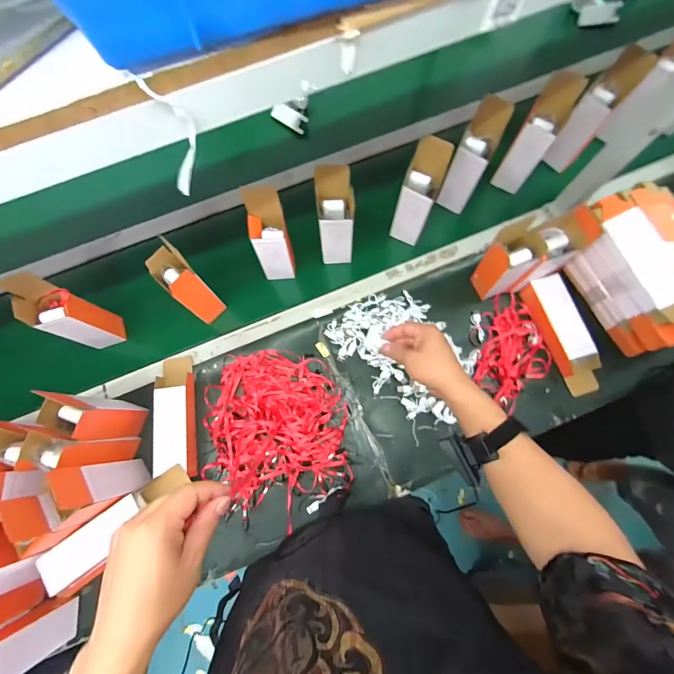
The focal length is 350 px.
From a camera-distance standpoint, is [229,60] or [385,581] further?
[385,581]

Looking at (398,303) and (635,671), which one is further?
(398,303)

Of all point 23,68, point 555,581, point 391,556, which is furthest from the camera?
point 391,556

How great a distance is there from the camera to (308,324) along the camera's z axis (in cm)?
78.1

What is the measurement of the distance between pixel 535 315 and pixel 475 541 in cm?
97.9

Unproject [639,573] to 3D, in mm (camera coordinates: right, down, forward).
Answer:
(275, 215, 315)

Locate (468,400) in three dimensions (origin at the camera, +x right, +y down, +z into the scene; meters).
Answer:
(0.170, 0.082, 0.448)

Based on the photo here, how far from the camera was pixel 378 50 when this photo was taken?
1.007ft

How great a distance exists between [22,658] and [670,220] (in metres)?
1.28

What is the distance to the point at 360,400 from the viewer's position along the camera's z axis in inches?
29.33

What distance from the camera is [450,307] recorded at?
0.79 meters

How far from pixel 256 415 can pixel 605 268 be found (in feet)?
2.41

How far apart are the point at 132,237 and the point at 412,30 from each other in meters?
0.75

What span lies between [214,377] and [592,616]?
0.69 metres

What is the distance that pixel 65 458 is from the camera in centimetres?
53.0

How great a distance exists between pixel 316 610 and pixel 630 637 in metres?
0.23

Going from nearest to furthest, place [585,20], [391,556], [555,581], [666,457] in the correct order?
1. [555,581]
2. [391,556]
3. [666,457]
4. [585,20]

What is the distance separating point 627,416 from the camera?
775 mm

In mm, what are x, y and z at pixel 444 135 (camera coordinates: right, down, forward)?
(281, -527, 904)

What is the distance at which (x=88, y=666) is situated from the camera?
0.26 metres

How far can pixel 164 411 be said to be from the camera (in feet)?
2.30

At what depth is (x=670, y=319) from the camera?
608 millimetres

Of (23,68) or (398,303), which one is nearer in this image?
(23,68)
